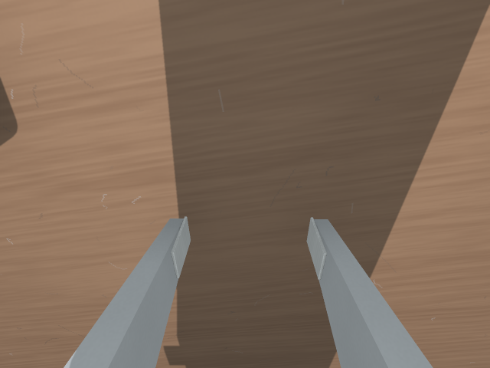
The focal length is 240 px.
In this wrist-cam shot, is pixel (303,137) on the left or the right side of the fingers?
=> right
What's the range from the camera to pixel (303,137) in centimetres? Roughly is fine. Leave out the unit.
=> 9
Is pixel (342,93) positioned to the left or right of the gripper in this frame?
=> right
Figure out if the end effector must move up or down in its own image frame to point at pixel (303,137).
=> up
Is pixel (455,315) less than 40 cm away from the gripper tips or not?
=> Yes
